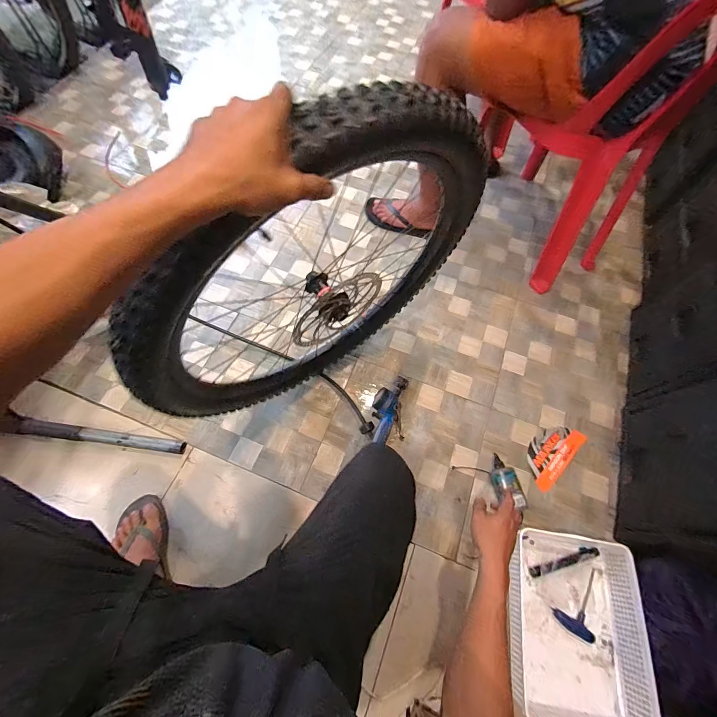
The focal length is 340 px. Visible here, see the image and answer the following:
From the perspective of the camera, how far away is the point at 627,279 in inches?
47.09

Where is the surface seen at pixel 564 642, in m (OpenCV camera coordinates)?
(0.434, 0.600, 0.726)

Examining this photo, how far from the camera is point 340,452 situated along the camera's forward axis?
89.2 centimetres

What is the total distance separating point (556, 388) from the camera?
3.305 ft

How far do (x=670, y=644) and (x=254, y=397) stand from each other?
953mm

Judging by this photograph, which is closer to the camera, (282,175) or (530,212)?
(282,175)

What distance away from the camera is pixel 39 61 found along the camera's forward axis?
5.334ft

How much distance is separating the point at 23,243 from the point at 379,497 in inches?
21.38

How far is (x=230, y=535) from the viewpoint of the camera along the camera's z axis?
0.798 metres

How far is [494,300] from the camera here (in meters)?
1.129

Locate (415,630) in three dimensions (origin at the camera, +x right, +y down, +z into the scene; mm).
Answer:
(122, 583, 737)

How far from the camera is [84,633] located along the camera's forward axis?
0.408m

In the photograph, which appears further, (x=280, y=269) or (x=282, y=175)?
(x=280, y=269)

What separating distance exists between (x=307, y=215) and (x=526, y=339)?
0.866 meters

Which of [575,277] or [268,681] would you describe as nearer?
[268,681]

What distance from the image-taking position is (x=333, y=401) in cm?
95.0

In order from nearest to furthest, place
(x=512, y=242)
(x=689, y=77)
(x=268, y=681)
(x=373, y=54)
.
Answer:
(x=268, y=681) < (x=689, y=77) < (x=512, y=242) < (x=373, y=54)

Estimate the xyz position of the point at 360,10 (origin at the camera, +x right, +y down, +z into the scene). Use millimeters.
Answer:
(14, -2004, 1979)

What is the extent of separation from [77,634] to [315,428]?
1.881 ft

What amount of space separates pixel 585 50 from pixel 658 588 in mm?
1088

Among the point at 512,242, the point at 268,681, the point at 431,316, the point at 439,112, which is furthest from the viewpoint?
the point at 512,242

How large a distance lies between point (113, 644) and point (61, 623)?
6.6 centimetres

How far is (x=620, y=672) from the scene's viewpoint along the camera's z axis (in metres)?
0.708
